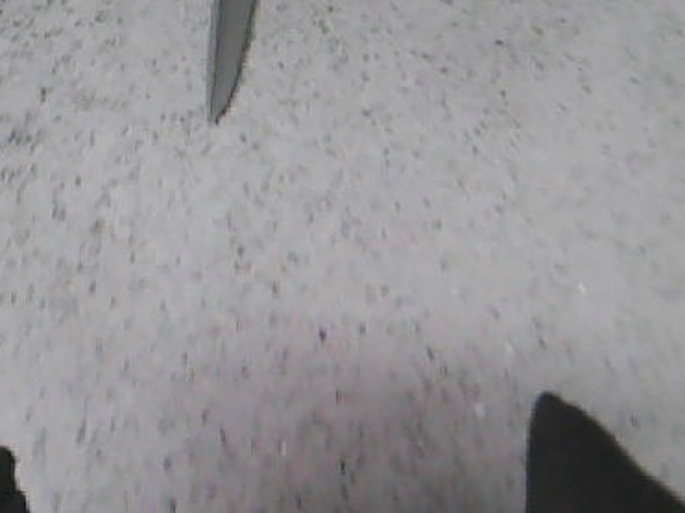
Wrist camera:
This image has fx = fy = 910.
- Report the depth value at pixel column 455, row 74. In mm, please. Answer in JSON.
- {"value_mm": 295}
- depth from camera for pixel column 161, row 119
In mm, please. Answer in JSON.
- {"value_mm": 271}
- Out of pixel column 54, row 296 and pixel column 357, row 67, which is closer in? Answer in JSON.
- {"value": "pixel column 54, row 296"}
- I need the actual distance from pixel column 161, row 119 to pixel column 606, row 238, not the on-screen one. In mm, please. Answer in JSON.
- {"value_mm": 140}
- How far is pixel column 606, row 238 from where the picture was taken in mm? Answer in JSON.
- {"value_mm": 286}
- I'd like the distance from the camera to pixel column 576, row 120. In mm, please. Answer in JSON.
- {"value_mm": 298}
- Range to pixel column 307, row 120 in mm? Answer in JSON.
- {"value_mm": 280}
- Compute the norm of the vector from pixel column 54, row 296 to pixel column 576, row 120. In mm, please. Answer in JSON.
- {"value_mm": 171}
